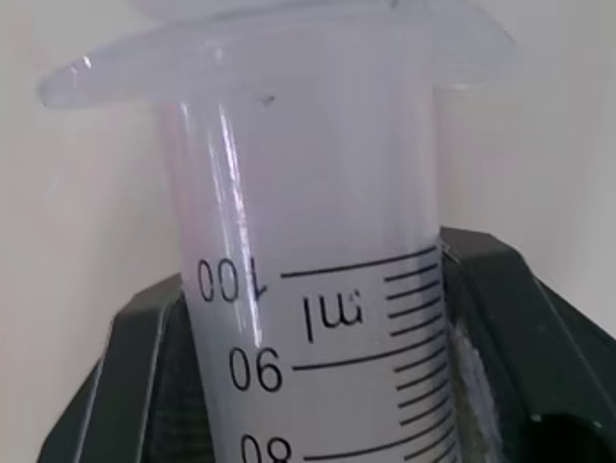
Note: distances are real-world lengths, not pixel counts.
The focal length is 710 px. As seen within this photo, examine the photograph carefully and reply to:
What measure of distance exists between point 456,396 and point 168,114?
0.05 meters

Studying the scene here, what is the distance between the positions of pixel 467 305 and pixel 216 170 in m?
0.03

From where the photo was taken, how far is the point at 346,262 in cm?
7.4

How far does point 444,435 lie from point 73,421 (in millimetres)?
42

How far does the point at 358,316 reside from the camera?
0.07 m

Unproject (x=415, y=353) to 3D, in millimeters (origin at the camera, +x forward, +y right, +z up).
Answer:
(78, 12, -13)

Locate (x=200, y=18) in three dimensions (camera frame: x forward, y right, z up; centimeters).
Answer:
(7.3, -1.1, 2.2)

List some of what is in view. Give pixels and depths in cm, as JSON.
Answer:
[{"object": "syringe", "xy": [324, 353], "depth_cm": 7.4}]

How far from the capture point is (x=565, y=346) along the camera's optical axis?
67 mm

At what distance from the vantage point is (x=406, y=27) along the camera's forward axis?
7.8 centimetres

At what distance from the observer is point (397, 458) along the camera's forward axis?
0.253ft

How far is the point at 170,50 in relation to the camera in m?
0.07

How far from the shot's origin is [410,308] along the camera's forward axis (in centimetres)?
7.7

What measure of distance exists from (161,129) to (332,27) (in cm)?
2.2

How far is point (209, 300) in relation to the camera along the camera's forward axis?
3.05 inches
